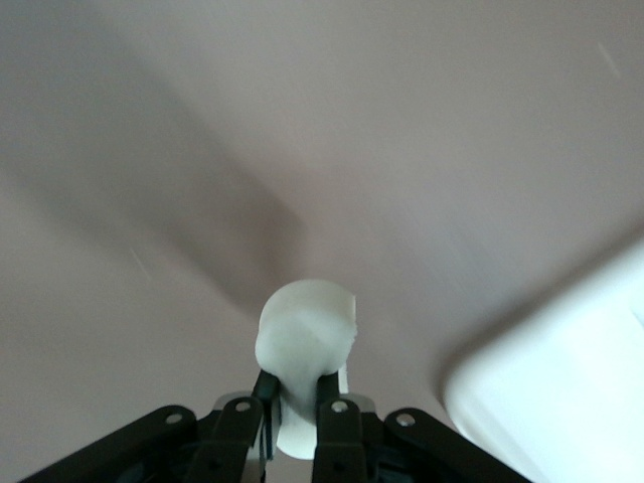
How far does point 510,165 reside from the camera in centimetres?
19.6

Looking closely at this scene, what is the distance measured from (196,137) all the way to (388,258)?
11.4 centimetres

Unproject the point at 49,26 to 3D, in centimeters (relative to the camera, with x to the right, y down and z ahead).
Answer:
(-11.6, -9.3, 16.4)

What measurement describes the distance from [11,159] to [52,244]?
0.142 ft

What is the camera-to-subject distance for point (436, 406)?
247 mm

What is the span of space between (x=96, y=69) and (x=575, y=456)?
1.179 feet

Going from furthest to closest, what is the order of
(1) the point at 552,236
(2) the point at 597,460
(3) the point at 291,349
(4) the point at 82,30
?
(2) the point at 597,460 → (1) the point at 552,236 → (4) the point at 82,30 → (3) the point at 291,349

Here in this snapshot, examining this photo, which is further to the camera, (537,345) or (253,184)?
(537,345)

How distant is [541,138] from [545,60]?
0.116 feet

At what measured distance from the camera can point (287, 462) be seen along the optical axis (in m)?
0.26

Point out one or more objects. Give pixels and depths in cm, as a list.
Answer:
- bun (307, 333): 13.4 cm

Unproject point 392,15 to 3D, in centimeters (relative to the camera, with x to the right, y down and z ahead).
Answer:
(3.0, -10.1, 17.0)

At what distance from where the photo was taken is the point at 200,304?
213 millimetres

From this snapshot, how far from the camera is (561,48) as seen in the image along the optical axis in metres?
0.18

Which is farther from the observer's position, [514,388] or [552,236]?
[514,388]

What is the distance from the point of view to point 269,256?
20.5 cm

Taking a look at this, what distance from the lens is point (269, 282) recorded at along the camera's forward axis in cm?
21.0

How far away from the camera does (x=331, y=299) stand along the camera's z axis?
141mm
